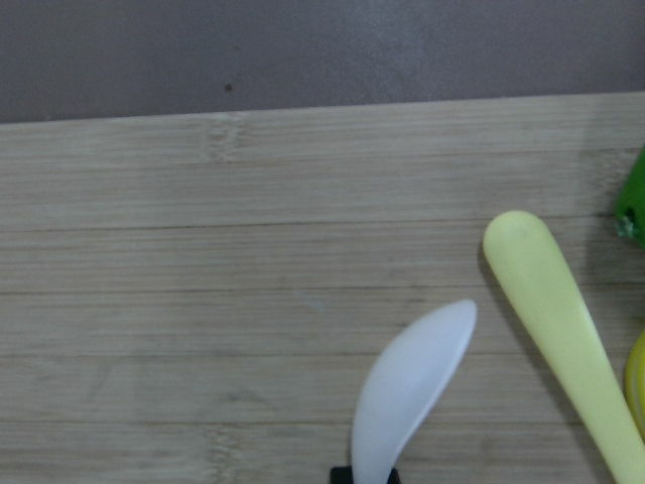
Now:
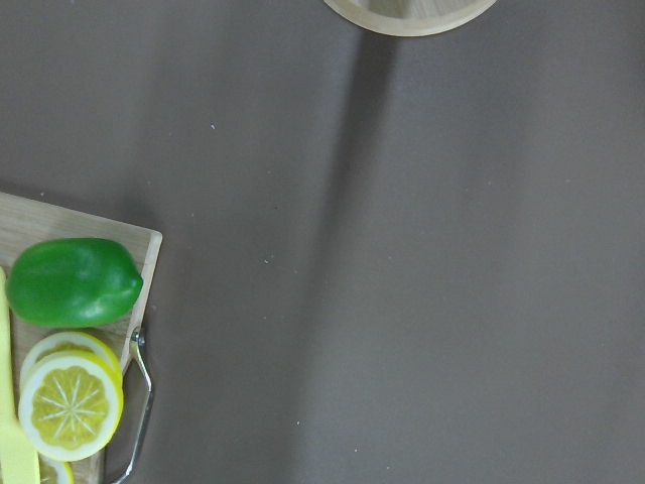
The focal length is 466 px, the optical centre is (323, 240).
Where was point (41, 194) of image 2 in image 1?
[511, 93]
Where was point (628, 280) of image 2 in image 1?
out of view
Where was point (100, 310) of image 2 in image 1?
out of view
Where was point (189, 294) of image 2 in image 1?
out of view
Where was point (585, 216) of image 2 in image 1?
out of view
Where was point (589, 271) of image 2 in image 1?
out of view
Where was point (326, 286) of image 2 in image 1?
out of view
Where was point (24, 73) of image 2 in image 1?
out of view
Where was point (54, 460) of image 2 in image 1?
out of view
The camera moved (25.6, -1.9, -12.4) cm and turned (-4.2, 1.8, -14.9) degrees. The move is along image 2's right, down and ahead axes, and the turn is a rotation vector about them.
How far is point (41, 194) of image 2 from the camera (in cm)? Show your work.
Match in image 1: (511, 93)
Lens distortion: small
Without the rotation = (511, 93) rotated by (4.2, -1.8, 14.9) degrees = (534, 110)
Shift in x = 534 - 41 = 493 px
Pixels from centre = 534 - 323 = 211 px
Depth = (focal length * move right - pixels from centre * move ahead) / shift = (466 * 25.6 - 211 * (-12.4)) / 493 = (11929.6 - (-2616.4)) / 493 = 14546 / 493 = 29.5 cm
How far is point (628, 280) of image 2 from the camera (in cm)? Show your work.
Match in image 1: out of view, so can't triangulate
Depth by eye ≈ 27.9 cm
